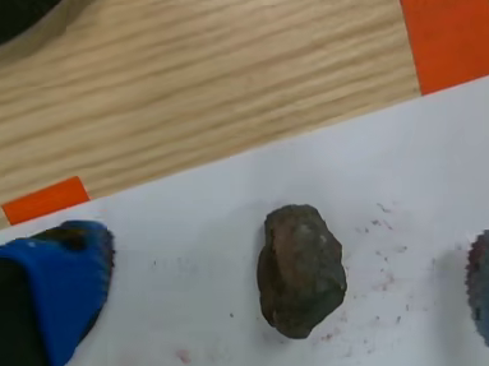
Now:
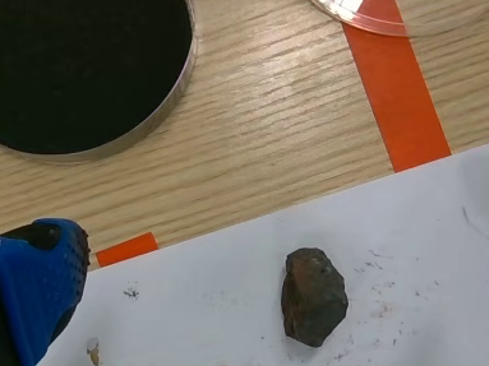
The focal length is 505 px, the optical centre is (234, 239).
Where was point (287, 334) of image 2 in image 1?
[264, 316]
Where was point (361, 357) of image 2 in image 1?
[356, 338]
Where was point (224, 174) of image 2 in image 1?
[179, 92]
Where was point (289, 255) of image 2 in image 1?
[269, 215]
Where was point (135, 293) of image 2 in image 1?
hidden
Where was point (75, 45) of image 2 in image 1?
out of view
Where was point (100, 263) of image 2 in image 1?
[9, 220]
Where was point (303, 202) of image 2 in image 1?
[291, 135]
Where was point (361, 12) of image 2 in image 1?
out of view
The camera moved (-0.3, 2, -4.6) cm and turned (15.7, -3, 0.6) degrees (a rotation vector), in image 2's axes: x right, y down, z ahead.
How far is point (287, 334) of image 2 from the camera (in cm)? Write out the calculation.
In image 1: (264, 316)
Lens distortion: small
Corrected for the turn = (264, 316) rotated by (-15.7, 3, -0.6) degrees = (296, 468)
Parallax in y = 468 − 334 = 134 px
Pixels from centre = 468 − 239 = 229 px
Depth = (focal length × move down − pixels from centre × move ahead) ÷ parallax = (505 × 2 − 229 × (-4.6)) ÷ 134 = (1010 − (-1053.4)) ÷ 134 = 2063.4 ÷ 134 = 15.4 cm
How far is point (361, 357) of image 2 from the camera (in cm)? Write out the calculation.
In image 1: (356, 338)
Lens distortion: small
Corrected for the turn = (356, 338) rotated by (-15.7, 3, -0.6) degrees = (400, 495)
Parallax in y = 495 − 357 = 138 px
Pixels from centre = 495 − 239 = 256 px
Depth = (focal length × move down − pixels from centre × move ahead) ÷ parallax = (505 × 2 − 256 × (-4.6)) ÷ 138 = (1010 − (-1177.6)) ÷ 138 = 2187.6 ÷ 138 = 15.9 cm
